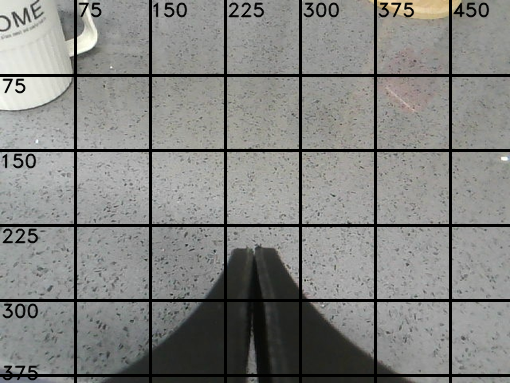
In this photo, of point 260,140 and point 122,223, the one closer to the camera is point 122,223.
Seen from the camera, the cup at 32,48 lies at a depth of 269 mm.
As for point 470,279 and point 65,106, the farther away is point 65,106.
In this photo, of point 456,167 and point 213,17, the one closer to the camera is point 456,167.
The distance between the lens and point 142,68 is 342 mm.
